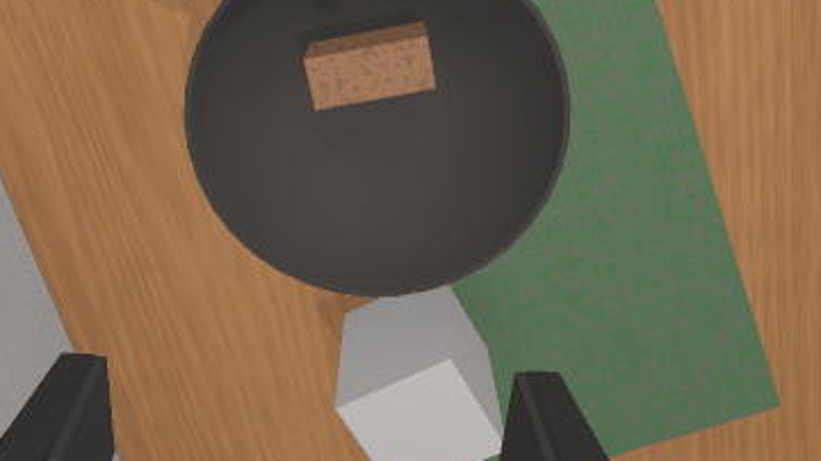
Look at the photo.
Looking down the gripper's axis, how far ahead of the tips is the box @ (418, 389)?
19.6 centimetres.

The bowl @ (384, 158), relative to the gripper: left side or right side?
Right.

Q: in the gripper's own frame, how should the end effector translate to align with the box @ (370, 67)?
Right 2.2 centimetres / up 0.3 centimetres.

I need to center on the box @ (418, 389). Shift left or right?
Right.

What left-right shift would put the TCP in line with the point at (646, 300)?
Right 19.8 centimetres.

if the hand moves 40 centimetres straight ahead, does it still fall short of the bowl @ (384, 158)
No.

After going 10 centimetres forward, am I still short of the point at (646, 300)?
Yes.

